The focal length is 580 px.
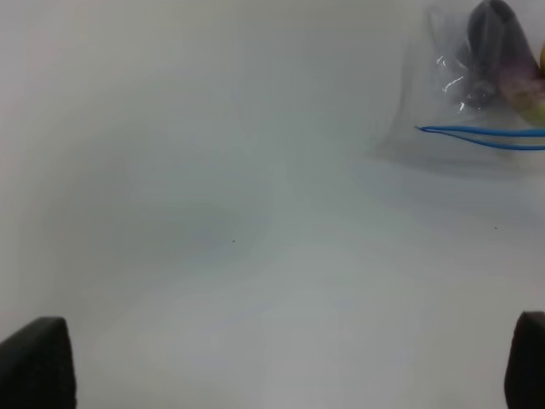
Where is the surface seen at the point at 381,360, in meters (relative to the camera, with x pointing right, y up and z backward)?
(0.073, -0.104, -0.389)

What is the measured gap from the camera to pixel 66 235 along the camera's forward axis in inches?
16.41

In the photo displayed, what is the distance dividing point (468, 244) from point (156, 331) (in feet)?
0.783

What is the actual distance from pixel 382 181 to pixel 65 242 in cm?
24.3

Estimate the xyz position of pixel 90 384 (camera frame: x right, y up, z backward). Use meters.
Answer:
(-0.114, -0.113, -0.368)

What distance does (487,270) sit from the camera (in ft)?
1.421

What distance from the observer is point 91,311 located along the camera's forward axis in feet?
1.287

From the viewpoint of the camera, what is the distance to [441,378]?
15.09 inches

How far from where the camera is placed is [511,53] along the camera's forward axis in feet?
1.641

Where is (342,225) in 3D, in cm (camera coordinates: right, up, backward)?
(5.3, -1.6, -44.1)

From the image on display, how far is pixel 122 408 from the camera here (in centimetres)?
36.1

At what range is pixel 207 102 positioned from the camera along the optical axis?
48.6 centimetres

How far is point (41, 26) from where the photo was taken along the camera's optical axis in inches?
20.58

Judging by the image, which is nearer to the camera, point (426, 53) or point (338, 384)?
point (338, 384)

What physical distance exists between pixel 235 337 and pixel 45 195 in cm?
17.4

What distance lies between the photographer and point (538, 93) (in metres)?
0.488

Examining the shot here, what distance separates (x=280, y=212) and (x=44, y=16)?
28.6cm

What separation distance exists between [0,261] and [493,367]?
341mm

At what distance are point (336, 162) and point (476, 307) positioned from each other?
0.498ft
